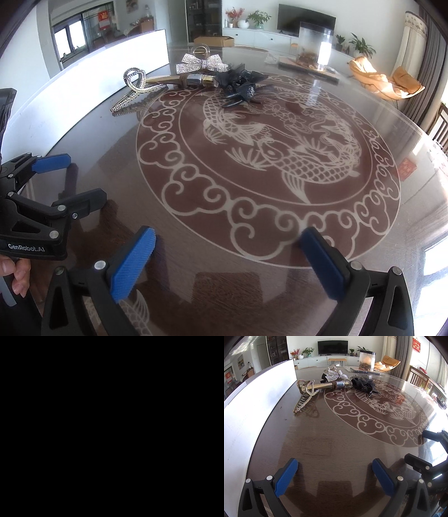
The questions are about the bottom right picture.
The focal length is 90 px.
> Guess how far the surface at (x=316, y=404) is from the lens.
A) 4.6 cm
B) 19.5 cm
C) 12.1 cm
D) 7.5 cm
B) 19.5 cm
> For the log: distance between the surface at (x=316, y=404) and the black fabric flower clip seen at (x=363, y=384)?
A) 3.4 cm
B) 7.0 cm
C) 29.8 cm
D) 14.4 cm
D) 14.4 cm
> Which one is farther, camera-wise: the surface at (x=261, y=459) or the black fabric flower clip seen at (x=363, y=384)?
A) the surface at (x=261, y=459)
B) the black fabric flower clip seen at (x=363, y=384)
B) the black fabric flower clip seen at (x=363, y=384)
> In this image, which is closer: the surface at (x=360, y=492) or the surface at (x=404, y=426)?
A) the surface at (x=360, y=492)
B) the surface at (x=404, y=426)
A) the surface at (x=360, y=492)
